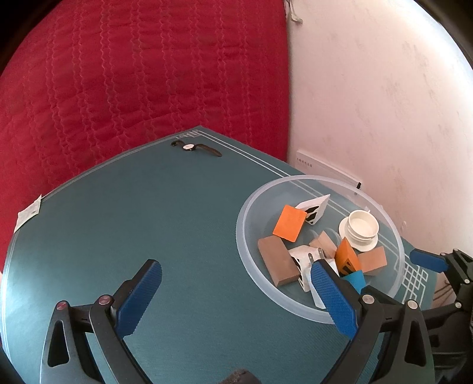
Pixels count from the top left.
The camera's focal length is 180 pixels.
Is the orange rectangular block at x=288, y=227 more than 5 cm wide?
No.
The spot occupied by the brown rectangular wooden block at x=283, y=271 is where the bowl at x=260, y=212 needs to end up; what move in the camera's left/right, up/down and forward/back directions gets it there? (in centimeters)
right by 1.7, then down by 5.9, then back by 6.4
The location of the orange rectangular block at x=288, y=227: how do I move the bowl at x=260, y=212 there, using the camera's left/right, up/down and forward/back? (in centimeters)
right by 3.1, then down by 1.7, then back by 2.9
